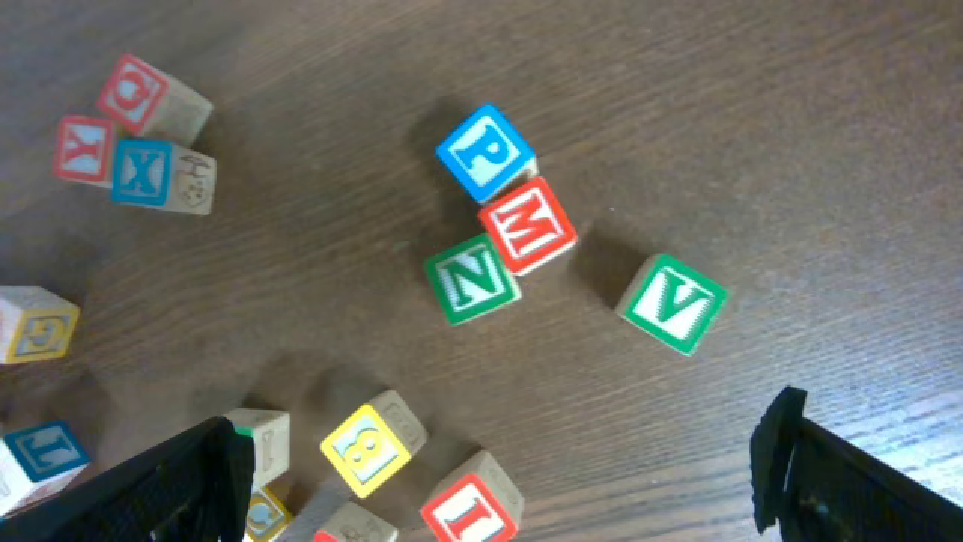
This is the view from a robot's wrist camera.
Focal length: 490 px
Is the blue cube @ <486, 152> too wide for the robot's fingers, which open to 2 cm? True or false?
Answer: True
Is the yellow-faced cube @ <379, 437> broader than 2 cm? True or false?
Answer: True
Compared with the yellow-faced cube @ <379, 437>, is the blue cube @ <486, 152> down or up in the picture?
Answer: up
